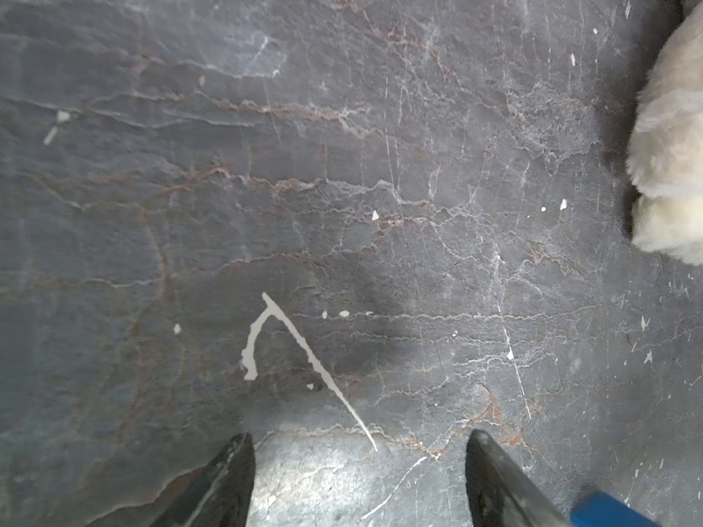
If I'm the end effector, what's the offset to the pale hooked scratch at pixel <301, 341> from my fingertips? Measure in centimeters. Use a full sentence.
From the current fingertip position, the pale hooked scratch at pixel <301, 341> is reached by moving 2.0 cm to the left, 2.1 cm up and 2.3 cm forward.
